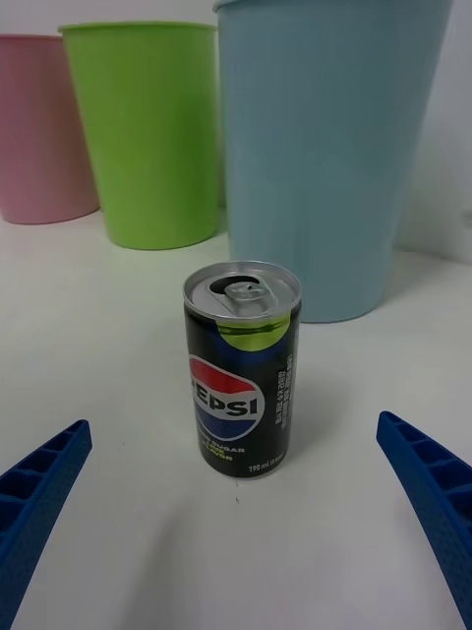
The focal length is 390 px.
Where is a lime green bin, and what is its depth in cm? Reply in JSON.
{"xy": [147, 133], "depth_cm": 39.0}
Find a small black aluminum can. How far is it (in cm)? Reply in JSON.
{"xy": [242, 366], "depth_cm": 16.3}
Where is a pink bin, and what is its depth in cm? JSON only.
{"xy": [39, 129], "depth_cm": 48.7}
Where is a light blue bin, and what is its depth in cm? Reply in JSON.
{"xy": [324, 148], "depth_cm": 24.9}
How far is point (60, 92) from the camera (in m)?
0.482
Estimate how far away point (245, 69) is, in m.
0.245
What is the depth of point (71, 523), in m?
0.187
